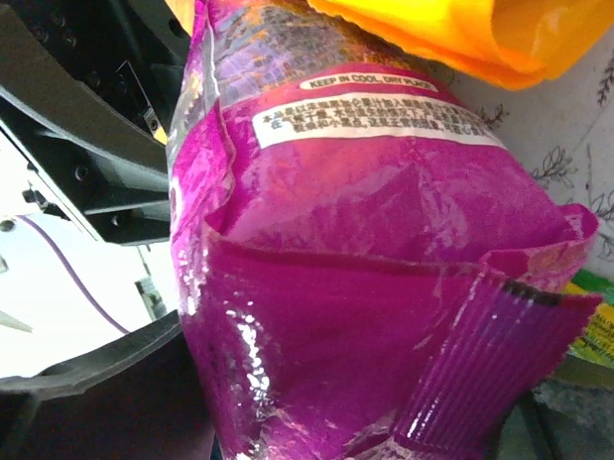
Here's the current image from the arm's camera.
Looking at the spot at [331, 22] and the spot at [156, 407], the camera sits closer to the spot at [156, 407].
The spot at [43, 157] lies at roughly 16.1 centimeters from the camera.
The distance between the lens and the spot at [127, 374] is 7.0 centimeters.
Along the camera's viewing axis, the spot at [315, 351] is 6.4 centimeters out.
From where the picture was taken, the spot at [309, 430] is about 7.4 centimeters away.
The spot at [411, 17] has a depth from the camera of 7.8 centimeters.
